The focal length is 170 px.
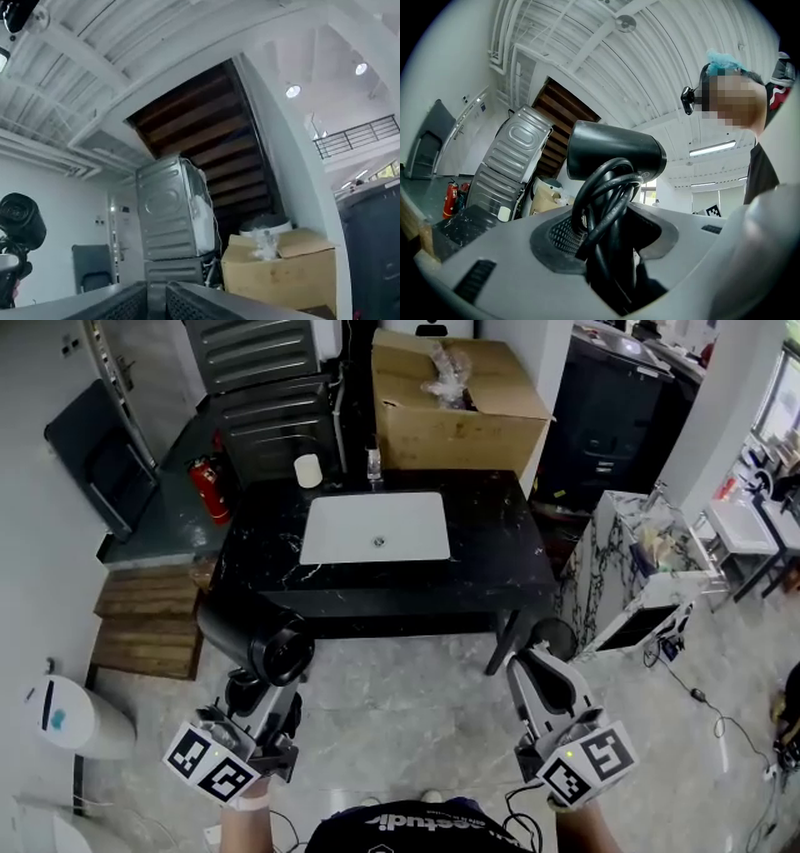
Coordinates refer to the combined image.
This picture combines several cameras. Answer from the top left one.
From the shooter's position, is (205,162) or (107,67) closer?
(107,67)

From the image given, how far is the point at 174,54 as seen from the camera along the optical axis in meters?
1.661

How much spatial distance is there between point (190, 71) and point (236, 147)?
42.24 inches

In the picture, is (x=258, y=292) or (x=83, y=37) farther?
(x=83, y=37)

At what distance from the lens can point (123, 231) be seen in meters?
2.801

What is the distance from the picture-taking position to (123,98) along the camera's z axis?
5.323ft

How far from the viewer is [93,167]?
2.327 meters

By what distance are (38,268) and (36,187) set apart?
1.143 m

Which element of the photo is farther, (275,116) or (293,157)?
(275,116)

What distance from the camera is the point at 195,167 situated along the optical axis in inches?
66.57

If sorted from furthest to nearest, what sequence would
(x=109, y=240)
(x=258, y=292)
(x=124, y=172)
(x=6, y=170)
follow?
(x=124, y=172) → (x=109, y=240) → (x=6, y=170) → (x=258, y=292)

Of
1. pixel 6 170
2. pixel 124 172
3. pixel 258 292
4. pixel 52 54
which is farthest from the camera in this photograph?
pixel 124 172

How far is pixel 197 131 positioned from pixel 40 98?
1921 mm

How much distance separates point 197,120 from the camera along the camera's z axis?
2.068 metres

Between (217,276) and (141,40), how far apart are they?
209.6 cm

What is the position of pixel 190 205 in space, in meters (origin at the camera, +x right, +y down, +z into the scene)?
(-0.064, 0.346, 1.302)

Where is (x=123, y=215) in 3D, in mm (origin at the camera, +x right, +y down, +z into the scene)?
(-1429, 1024, 2959)

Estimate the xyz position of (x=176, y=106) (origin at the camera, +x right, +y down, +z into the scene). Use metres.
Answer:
(-0.248, -0.617, 1.986)

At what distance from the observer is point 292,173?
1.461m

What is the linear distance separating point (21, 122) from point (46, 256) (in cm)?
182.9

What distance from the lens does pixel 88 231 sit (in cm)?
222.5

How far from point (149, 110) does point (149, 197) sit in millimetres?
1125

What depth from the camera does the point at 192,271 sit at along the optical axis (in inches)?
42.39
